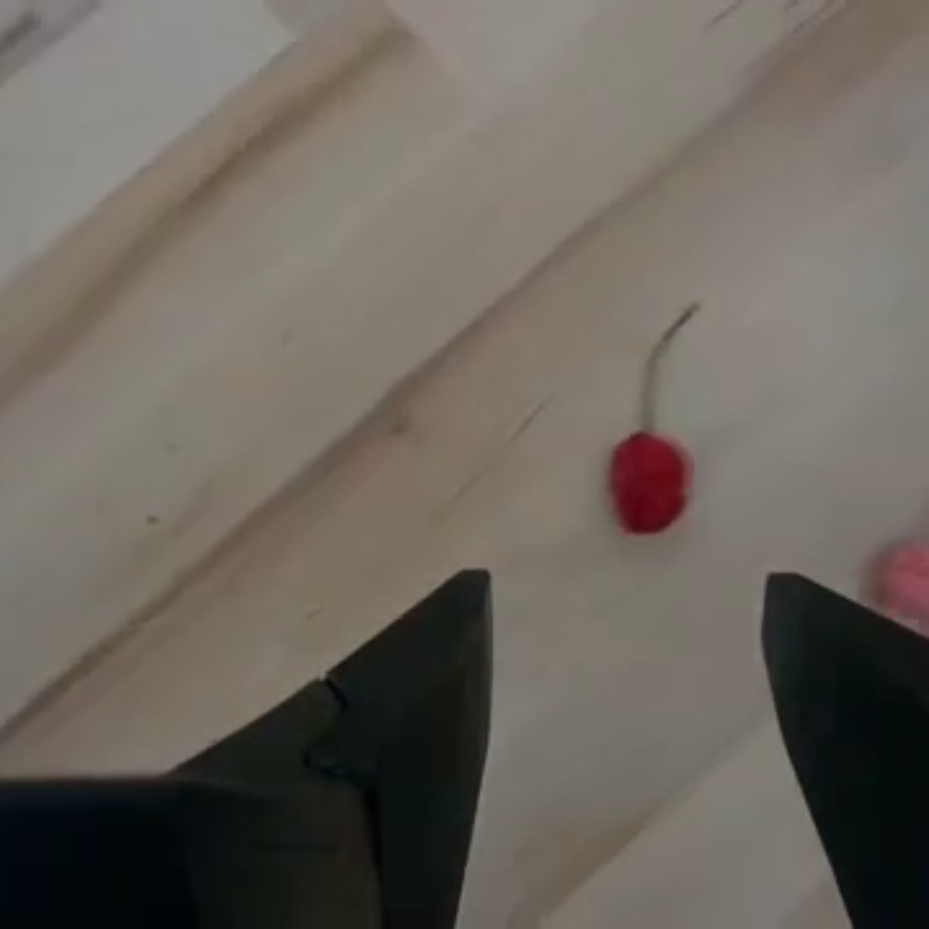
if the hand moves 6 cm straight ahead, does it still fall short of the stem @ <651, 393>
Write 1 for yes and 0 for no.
1
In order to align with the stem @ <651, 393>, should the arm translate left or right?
right
